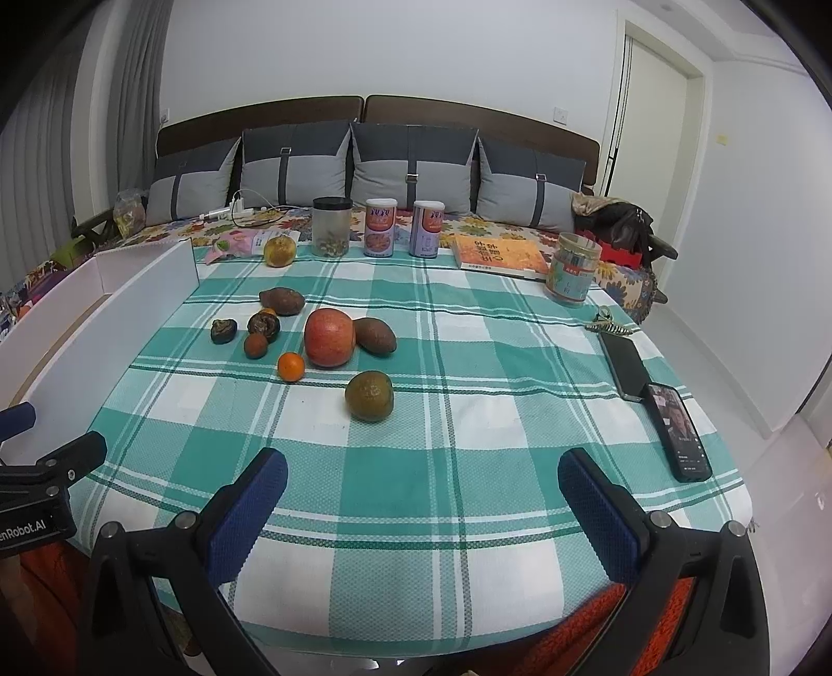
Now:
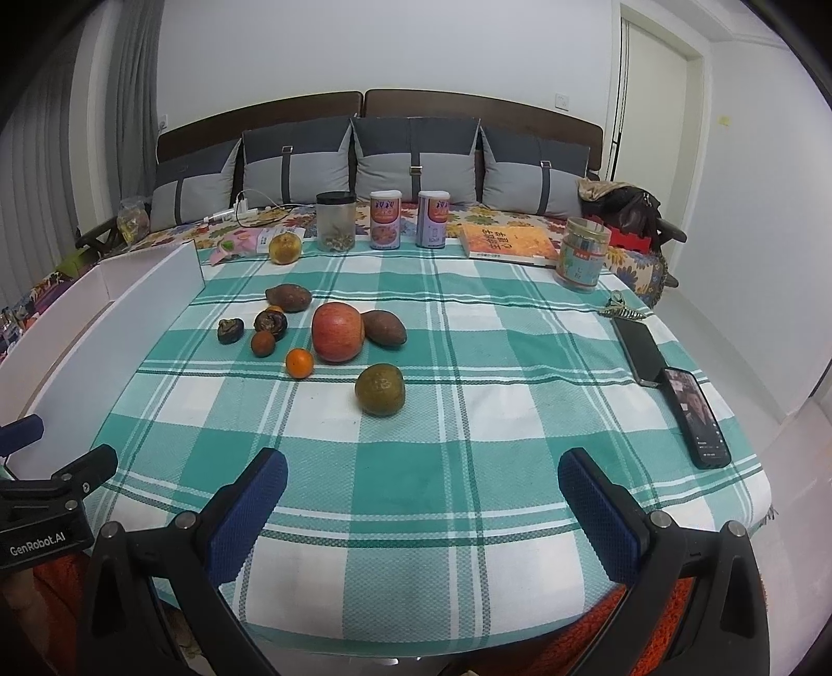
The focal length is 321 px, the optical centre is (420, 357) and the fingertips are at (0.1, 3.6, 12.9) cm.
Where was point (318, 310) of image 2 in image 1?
[311, 316]
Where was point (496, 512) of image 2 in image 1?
[479, 518]
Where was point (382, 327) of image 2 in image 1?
[373, 335]
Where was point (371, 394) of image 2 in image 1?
[361, 400]
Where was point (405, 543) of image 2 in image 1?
[390, 545]
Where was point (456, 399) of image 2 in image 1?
[443, 407]
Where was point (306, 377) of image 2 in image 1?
[297, 381]
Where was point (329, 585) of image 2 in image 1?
[318, 584]
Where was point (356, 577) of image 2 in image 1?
[343, 577]
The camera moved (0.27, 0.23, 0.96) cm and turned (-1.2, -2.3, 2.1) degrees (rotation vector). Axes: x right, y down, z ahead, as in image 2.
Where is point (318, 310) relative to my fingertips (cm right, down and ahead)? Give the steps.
Same point in image 1: (311, 316)
Lens distortion: small
Without the rotation = (311, 316) rotated by (1.2, 2.3, -2.1) degrees = (323, 313)
Shift in x = 323 - 318 = 5 px, too small to triangulate
Depth by eye ~ 33.6 cm
Right of the camera ~ -11.2 cm
Down from the camera ~ -5.1 cm
Offset = (right, down, depth) - fingertips = (-11.2, -5.1, 33.6) - (0.1, 3.6, 12.9) = (-11.3, -8.7, 20.7) cm
If I closed now, would that point be between the fingertips? no
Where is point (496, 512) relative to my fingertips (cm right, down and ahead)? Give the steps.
Same point in image 1: (479, 518)
Lens distortion: too large to triangulate
Depth by eye ~ 23.0 cm
Right of the camera ~ 6.1 cm
Down from the camera ~ 12.4 cm
Offset = (right, down, depth) - fingertips = (6.1, 12.4, 23.0) - (0.1, 3.6, 12.9) = (6.0, 8.8, 10.1) cm
If I closed now, would that point be between the fingertips? no
